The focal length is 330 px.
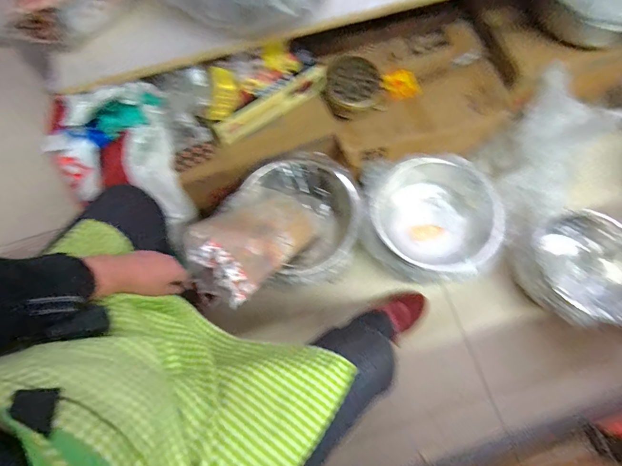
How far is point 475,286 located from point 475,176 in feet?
1.062

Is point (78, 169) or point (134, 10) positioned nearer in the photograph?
point (134, 10)

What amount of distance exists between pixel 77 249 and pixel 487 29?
1157 millimetres

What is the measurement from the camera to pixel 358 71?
847mm

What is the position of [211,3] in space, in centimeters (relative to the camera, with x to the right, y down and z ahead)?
(-15.6, -35.9, 52.2)

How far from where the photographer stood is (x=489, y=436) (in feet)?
2.551

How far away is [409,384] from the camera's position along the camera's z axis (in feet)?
2.887

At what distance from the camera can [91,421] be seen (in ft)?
0.921

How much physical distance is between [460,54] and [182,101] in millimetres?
813

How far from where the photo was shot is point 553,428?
773 millimetres

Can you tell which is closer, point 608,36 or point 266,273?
point 266,273

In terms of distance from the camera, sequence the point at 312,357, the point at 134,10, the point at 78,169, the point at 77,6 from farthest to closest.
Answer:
the point at 78,169 > the point at 134,10 > the point at 77,6 > the point at 312,357

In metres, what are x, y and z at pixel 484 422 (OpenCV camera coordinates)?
(0.410, 0.451, 0.792)

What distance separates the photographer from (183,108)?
0.662m

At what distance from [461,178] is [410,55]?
427mm

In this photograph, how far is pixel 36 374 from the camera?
297mm

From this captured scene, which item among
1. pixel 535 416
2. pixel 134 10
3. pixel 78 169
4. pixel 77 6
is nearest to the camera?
pixel 77 6

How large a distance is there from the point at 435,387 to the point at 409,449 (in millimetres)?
163

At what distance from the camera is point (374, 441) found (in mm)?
812

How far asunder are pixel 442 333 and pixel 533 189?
47.3cm

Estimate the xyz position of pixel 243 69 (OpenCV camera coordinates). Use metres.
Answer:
(-0.149, -0.362, 0.737)

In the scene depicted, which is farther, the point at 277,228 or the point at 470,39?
the point at 470,39

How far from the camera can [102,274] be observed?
43.6 centimetres
